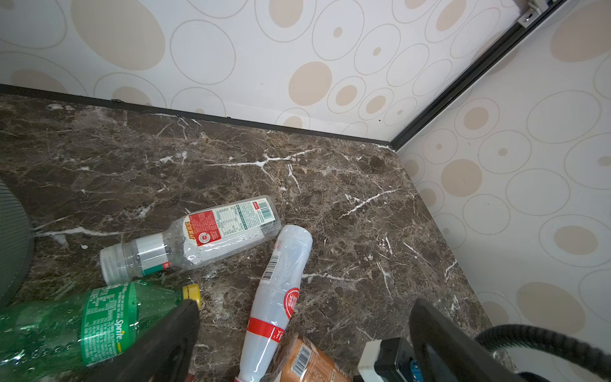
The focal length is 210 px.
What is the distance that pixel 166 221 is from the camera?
0.304 meters

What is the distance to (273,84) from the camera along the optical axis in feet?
1.519

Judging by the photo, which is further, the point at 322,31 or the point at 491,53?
the point at 491,53

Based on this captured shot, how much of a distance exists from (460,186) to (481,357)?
2.319ft

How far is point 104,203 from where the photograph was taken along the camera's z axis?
0.924 ft

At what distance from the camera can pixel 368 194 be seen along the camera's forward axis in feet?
1.794

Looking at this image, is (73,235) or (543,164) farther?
(543,164)

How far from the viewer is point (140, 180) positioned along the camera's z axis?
0.316m

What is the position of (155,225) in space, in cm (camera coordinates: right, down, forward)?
(-20.4, 4.5, 29.6)

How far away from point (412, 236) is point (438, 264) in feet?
0.292

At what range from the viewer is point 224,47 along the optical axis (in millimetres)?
374

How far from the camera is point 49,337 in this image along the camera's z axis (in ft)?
0.562

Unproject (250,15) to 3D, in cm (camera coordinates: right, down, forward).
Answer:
(-8.5, -26.7, 34.7)

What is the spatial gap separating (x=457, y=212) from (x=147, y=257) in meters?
0.756

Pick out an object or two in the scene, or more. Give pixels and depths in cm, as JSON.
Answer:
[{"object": "dimpled green bottle", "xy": [66, 328], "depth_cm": 17.7}]

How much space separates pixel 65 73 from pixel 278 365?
19.86 inches

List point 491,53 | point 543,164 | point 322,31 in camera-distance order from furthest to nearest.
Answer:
point 491,53, point 543,164, point 322,31

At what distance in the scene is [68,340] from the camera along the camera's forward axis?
175 millimetres
